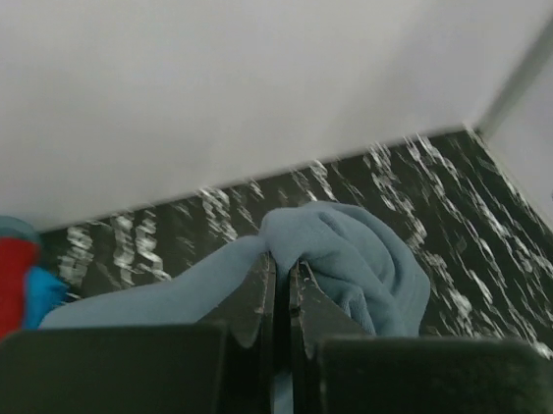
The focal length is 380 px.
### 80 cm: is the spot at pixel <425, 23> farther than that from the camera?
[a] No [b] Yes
[a]

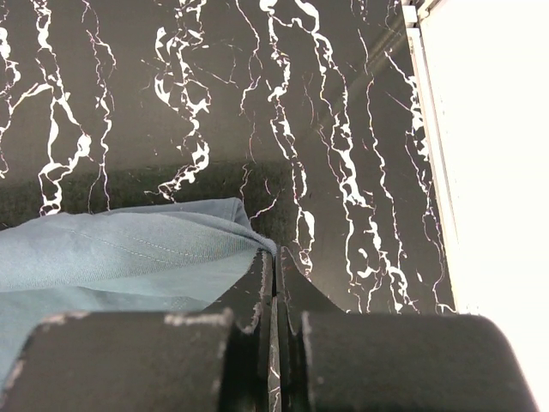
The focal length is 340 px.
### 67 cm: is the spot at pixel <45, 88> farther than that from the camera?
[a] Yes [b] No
[b]

